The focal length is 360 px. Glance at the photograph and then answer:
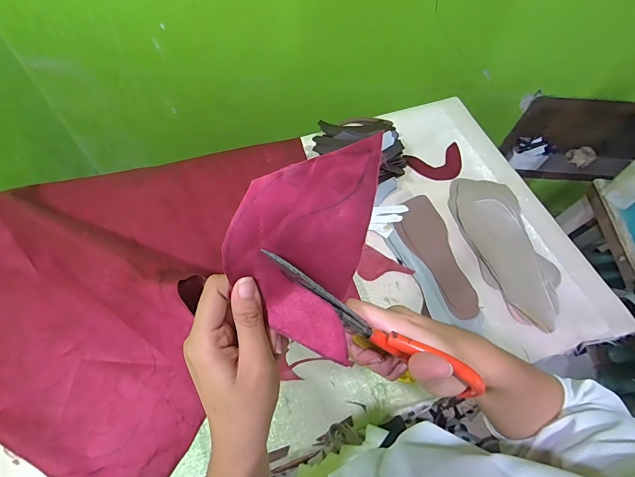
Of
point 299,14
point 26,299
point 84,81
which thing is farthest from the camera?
point 84,81

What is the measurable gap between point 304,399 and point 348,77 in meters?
0.996

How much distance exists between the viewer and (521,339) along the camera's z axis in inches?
25.33

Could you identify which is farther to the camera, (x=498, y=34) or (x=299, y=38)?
(x=299, y=38)

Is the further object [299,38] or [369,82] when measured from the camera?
[369,82]

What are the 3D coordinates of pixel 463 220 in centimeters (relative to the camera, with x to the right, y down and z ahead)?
(29.0, -3.7, 73.4)

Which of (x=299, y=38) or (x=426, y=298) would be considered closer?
(x=426, y=298)

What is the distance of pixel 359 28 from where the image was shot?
104.7cm

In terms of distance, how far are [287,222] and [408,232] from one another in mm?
527

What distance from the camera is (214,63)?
1.095 meters

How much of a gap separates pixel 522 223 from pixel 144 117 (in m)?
1.239

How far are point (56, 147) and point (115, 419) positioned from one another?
44.52 inches

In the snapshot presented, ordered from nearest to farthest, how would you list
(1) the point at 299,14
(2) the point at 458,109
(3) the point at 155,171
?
(3) the point at 155,171 < (2) the point at 458,109 < (1) the point at 299,14

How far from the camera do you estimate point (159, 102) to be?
1.226 metres

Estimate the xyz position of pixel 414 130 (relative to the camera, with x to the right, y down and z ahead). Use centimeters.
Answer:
(22.6, -25.4, 85.8)

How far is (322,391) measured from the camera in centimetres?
58.8

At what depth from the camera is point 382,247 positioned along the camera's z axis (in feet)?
2.346

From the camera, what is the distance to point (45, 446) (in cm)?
51.5

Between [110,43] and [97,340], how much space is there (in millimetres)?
877

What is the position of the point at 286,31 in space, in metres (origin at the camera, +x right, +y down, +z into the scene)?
(-0.092, -0.599, 1.034)

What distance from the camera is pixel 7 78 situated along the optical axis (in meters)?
1.028

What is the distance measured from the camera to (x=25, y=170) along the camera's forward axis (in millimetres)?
1114

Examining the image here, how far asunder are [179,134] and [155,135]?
0.093m
